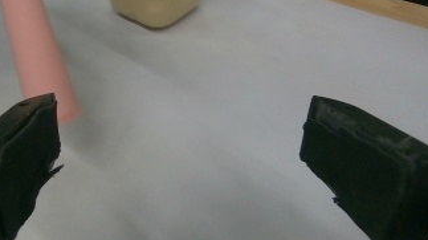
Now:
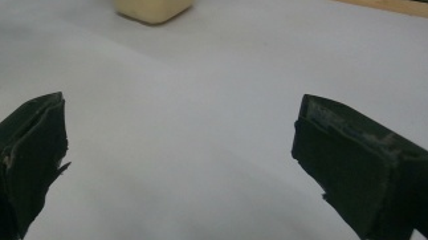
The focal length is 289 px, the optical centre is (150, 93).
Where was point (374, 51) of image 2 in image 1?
[391, 74]
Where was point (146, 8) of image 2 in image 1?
[148, 12]
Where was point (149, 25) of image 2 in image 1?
[150, 29]
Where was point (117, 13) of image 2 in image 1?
[115, 11]
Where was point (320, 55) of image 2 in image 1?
[334, 76]
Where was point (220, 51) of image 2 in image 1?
[228, 66]
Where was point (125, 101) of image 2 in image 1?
[125, 127]
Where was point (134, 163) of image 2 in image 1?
[135, 208]
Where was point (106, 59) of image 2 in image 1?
[104, 70]
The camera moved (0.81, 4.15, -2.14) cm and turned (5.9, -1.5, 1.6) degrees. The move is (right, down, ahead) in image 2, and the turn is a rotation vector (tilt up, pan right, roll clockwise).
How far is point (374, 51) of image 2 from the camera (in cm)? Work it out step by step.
In image 1: (391, 74)
Lens distortion: small
With the camera's turn undone = (391, 74) rotated by (-5.9, 1.5, -1.6) degrees = (403, 97)
Shift in y = 97 - 51 = 46 px
Pixels from centre = 97 - 93 = 4 px
Depth = (focal length * move down - pixels from centre * move ahead) / shift = (289 * 4.15 - 4 * (-2.14)) / 46 = (1199.35 - (-8.56)) / 46 = 1207.91 / 46 = 26.3 cm
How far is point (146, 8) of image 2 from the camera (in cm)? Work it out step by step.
In image 1: (148, 12)
Lens distortion: small
With the camera's turn undone = (148, 12) rotated by (-5.9, 1.5, -1.6) degrees = (154, 43)
Shift in y = 43 - 8 = 35 px
Pixels from centre = 43 - 93 = -50 px
Depth = (focal length * move down - pixels from centre * move ahead) / shift = (289 * 4.15 - (-50) * (-2.14)) / 35 = (1199.35 - 107) / 35 = 1092.35 / 35 = 31.2 cm
